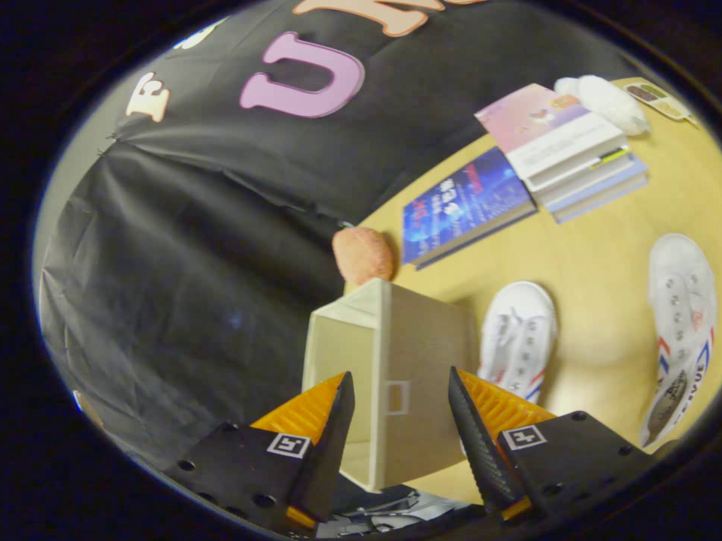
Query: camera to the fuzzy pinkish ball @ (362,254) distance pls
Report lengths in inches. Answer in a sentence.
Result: It's roughly 20.9 in from the lens.
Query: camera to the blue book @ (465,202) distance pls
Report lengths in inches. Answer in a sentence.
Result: It's roughly 14.6 in from the lens.
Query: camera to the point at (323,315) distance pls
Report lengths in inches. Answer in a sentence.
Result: It's roughly 15.4 in from the lens.
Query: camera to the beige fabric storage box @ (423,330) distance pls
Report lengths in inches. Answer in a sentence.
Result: It's roughly 10.2 in from the lens.
